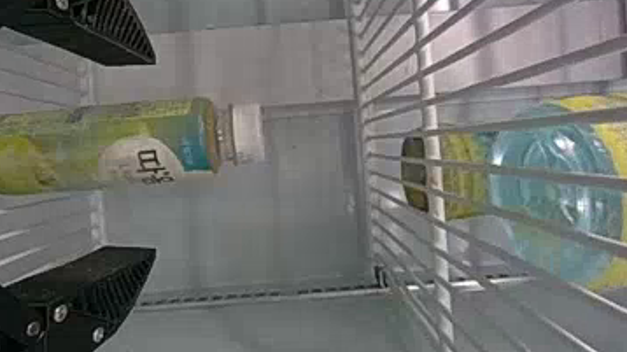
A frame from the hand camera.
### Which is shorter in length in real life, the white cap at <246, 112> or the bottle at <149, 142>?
the white cap

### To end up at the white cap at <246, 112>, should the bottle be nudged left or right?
right

